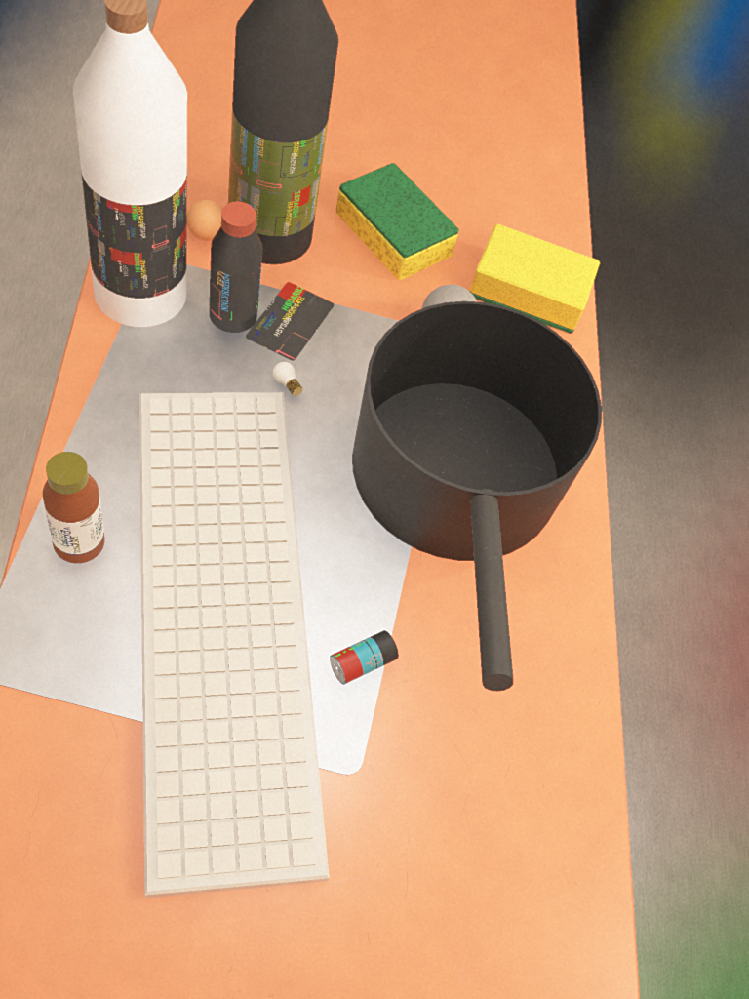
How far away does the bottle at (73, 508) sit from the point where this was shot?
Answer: Around 82.8 centimetres
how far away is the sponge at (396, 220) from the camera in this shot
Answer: Around 110.5 centimetres
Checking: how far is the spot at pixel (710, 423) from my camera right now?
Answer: Around 201.3 centimetres
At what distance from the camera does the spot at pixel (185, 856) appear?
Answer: Around 77.3 centimetres
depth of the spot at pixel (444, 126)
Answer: Around 125.1 centimetres
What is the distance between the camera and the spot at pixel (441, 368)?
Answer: Around 102.6 centimetres
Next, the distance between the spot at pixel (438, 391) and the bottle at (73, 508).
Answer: Around 37.6 centimetres
